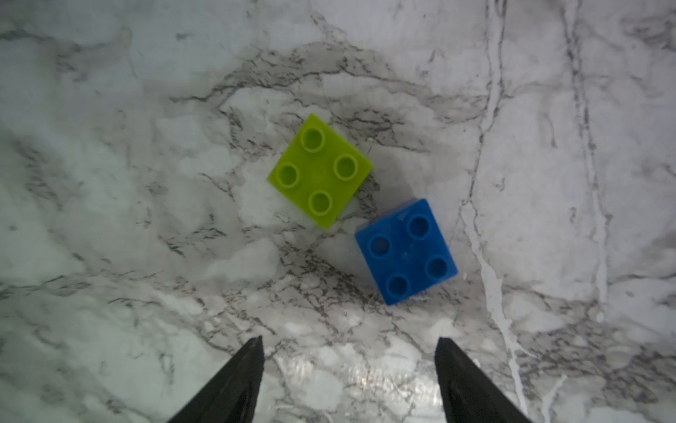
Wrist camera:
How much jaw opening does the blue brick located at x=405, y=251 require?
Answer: 3.1cm
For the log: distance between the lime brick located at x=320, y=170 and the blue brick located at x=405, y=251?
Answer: 4.5cm
